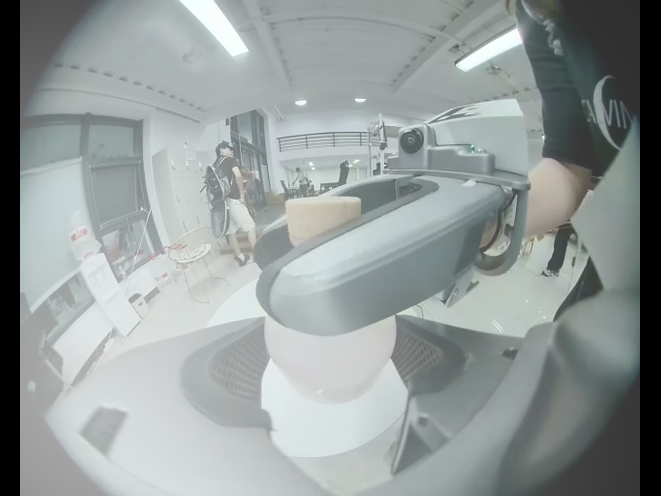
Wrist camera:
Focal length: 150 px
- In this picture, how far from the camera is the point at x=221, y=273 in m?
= 1.77
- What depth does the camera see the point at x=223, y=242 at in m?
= 2.40
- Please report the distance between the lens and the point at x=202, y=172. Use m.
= 1.80
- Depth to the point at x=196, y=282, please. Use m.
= 1.51
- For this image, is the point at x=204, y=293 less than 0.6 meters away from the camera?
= No.
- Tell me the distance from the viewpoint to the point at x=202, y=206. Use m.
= 1.87
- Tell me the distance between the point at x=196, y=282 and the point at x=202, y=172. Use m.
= 1.75
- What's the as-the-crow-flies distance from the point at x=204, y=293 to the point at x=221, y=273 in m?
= 0.44
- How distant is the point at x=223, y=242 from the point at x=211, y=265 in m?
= 0.61
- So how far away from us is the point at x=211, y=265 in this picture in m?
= 1.93
